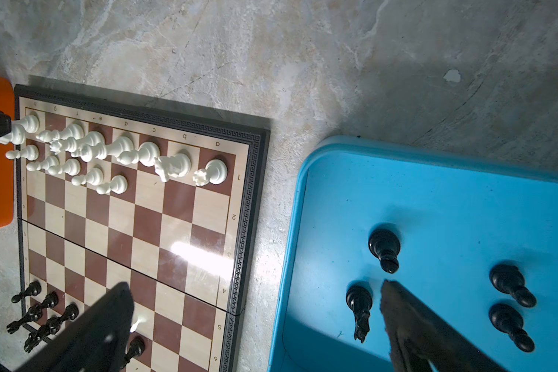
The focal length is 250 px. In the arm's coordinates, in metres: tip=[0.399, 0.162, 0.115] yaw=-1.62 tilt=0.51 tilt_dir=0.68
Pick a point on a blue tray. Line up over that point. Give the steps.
Blue tray: pixel (428, 195)
Spot straight below the gripper: (282, 240)
Offset right in the image ~ 0.084 m
Offset up in the image ~ 0.018 m
Image right, in the arm's axes = (cos(yaw), sin(yaw)) = (cos(-1.62), sin(-1.62)) = (-0.049, -0.999)
Image up, in the arm's axes = (-sin(yaw), cos(yaw)) = (0.999, -0.049)
Move = offset right * image right + offset up * image up = 0.084 * (-0.049, -0.999) + 0.018 * (0.999, -0.049) = (0.014, -0.085) m
New position = tip + move = (0.399, 0.162) + (0.014, -0.085) = (0.413, 0.077) m
Length of the move = sqrt(0.014**2 + (-0.085)**2) = 0.086 m
Lined up before the move (within 0.02 m)? 0.086 >= 0.02, so no
